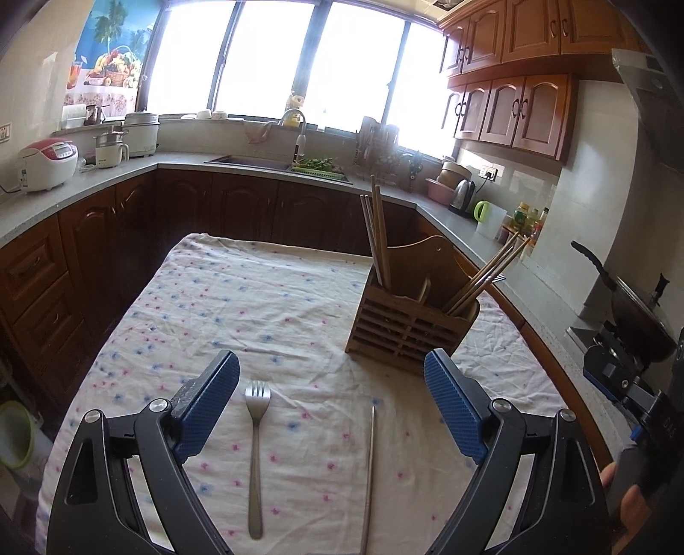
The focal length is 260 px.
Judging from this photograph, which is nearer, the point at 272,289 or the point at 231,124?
the point at 272,289

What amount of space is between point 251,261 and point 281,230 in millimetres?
855

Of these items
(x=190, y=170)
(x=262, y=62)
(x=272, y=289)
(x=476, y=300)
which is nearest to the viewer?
(x=476, y=300)

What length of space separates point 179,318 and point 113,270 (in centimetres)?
97.3

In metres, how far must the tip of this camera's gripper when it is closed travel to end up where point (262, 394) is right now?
0.181

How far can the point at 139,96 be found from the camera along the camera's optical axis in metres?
1.308

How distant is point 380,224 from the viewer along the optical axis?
27.5 centimetres

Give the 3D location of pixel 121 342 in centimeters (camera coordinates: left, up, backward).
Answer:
(27.9, -8.4, -26.7)

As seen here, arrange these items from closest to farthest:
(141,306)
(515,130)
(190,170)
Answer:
1. (141,306)
2. (515,130)
3. (190,170)

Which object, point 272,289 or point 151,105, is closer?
point 272,289

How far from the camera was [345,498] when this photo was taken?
0.188m

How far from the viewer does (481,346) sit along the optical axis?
1.444ft

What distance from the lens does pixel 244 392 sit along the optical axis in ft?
0.888

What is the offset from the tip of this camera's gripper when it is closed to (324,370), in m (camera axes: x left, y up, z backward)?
(0.006, -0.082, -0.198)

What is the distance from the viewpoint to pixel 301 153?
4.897 ft

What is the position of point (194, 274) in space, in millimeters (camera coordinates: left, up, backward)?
(247, 11, -441)

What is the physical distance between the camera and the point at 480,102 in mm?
1081

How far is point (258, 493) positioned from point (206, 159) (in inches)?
60.80

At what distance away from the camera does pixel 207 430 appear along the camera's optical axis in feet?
0.244

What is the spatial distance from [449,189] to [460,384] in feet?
5.434

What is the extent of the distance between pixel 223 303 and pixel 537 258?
1.064 metres

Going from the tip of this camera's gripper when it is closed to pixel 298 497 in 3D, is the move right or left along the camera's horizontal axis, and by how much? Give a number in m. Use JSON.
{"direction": "left", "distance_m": 0.028}

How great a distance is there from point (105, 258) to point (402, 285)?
1182 millimetres

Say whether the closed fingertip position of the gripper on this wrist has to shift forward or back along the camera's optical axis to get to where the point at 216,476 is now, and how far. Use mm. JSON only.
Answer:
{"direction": "forward", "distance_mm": 48}

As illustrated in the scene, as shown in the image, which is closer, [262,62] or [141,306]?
[141,306]

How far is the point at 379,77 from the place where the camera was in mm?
1510

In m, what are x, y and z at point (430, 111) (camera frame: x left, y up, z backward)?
(-0.786, 1.309, -1.632)
